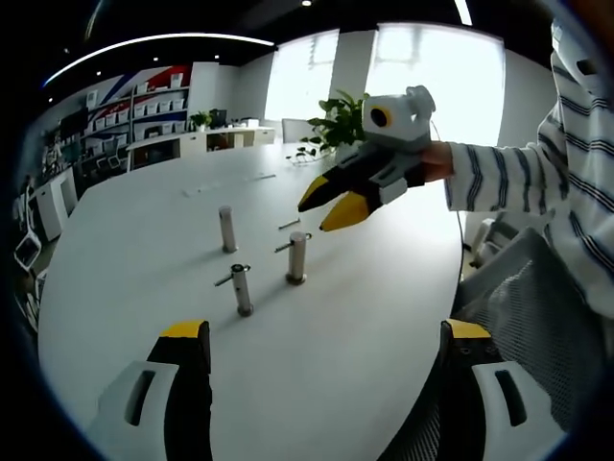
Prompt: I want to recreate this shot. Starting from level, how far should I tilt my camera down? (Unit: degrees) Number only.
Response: 31

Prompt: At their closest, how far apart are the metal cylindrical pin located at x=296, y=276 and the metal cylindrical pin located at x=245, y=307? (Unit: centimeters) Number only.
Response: 6.0

